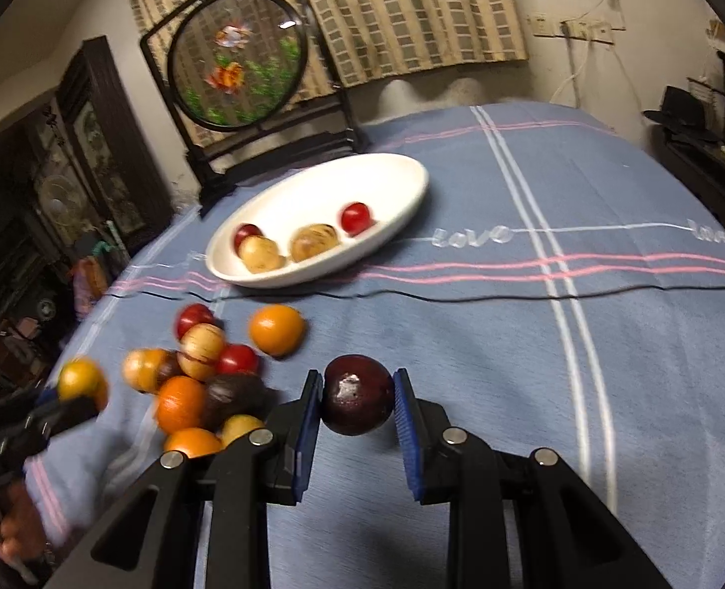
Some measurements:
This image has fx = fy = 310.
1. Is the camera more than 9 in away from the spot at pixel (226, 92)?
Yes.
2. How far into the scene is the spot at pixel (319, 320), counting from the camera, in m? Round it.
The depth is 0.23 m.
